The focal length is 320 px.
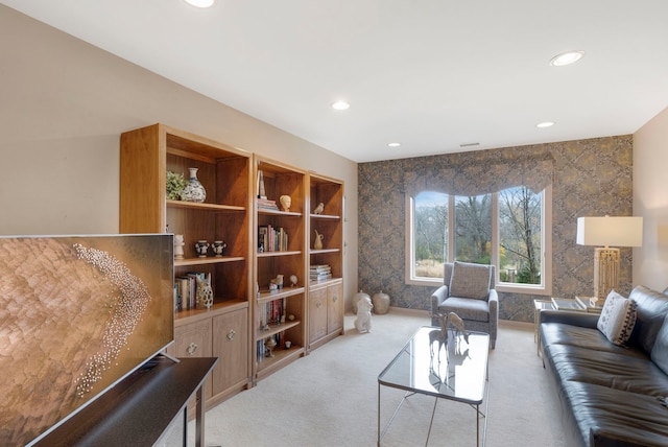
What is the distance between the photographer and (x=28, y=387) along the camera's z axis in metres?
1.03

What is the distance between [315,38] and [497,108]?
6.44 feet

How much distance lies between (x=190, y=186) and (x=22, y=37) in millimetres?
1148

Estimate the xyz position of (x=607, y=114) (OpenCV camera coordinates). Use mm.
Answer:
(2668, -1062, 3152)

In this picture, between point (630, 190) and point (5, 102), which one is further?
point (630, 190)

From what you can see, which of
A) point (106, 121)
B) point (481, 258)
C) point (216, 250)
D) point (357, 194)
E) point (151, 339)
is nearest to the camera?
point (151, 339)

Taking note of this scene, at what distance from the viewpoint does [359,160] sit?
5.30 m

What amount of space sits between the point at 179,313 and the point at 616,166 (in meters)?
4.95

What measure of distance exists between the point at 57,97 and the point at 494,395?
363 centimetres

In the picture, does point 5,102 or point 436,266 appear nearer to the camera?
point 5,102

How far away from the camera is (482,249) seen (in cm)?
461

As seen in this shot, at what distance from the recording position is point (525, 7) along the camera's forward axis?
1644mm

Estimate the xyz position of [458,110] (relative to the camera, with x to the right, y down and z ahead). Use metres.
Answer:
(1.18, -1.07, 3.06)

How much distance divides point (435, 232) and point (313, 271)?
2191 millimetres

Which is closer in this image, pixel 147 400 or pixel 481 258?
pixel 147 400

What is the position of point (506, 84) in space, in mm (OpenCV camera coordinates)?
(1340, -1081, 2512)

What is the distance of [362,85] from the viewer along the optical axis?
254 cm

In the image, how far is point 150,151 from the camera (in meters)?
2.08

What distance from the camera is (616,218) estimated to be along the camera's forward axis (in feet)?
10.3

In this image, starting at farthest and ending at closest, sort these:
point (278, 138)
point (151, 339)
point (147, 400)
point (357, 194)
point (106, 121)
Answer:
1. point (357, 194)
2. point (278, 138)
3. point (106, 121)
4. point (151, 339)
5. point (147, 400)

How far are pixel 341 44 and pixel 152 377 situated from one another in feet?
7.01

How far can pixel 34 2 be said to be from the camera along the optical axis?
5.41 ft

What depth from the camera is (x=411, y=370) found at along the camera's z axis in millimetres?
2150
